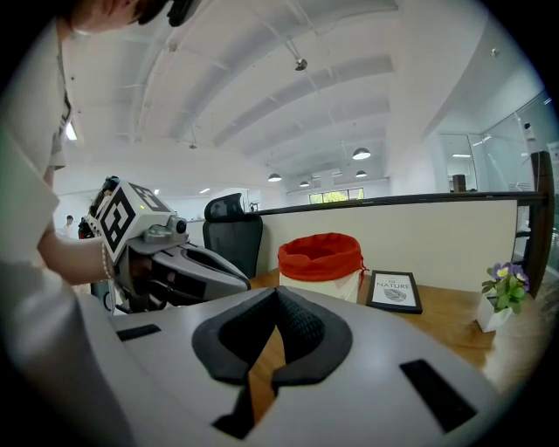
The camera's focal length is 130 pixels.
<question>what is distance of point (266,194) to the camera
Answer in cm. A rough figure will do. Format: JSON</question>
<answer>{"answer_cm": 598}</answer>
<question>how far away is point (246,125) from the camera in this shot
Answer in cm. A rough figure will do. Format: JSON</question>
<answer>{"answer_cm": 339}</answer>
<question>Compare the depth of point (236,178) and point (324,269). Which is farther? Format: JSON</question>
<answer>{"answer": "point (236,178)"}</answer>
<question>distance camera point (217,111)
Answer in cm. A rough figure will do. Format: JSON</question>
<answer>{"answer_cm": 264}</answer>
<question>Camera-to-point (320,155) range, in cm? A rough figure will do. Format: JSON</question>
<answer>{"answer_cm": 513}</answer>
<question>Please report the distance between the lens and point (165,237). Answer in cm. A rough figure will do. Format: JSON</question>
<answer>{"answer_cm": 13}</answer>
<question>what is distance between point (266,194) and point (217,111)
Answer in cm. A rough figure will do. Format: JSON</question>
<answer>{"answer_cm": 385}</answer>
